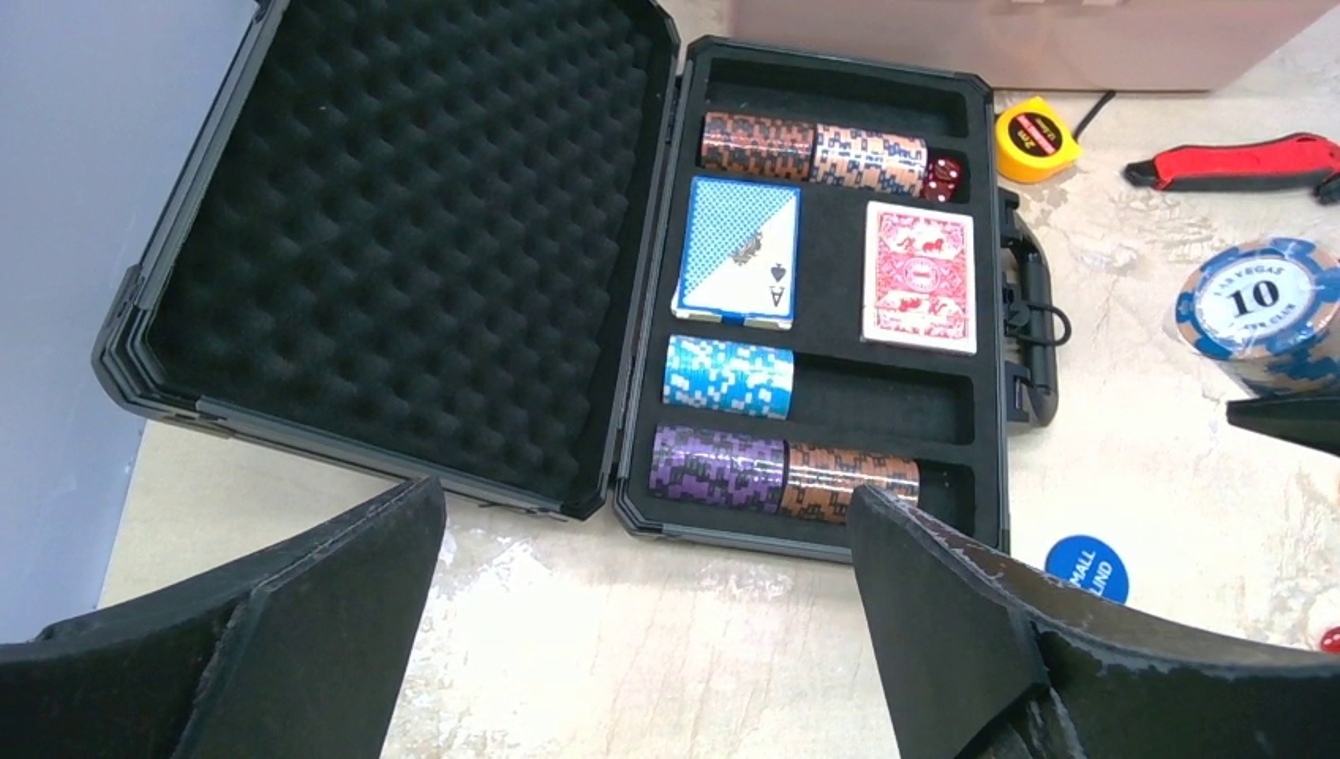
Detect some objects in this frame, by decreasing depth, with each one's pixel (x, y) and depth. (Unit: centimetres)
red utility knife: [1302, 160], 49.4 cm
yellow tape measure: [1032, 143], 48.5 cm
red dice: [944, 177], 43.8 cm
brown poker chip: [770, 147], 41.4 cm
red playing card deck: [920, 274], 39.9 cm
blue playing card deck: [740, 256], 39.4 cm
light blue poker chip: [743, 378], 36.2 cm
purple poker chip: [724, 470], 34.6 cm
brown poker chip: [820, 479], 34.6 cm
black poker case: [441, 239], 32.5 cm
light blue poker chip: [1266, 312], 19.7 cm

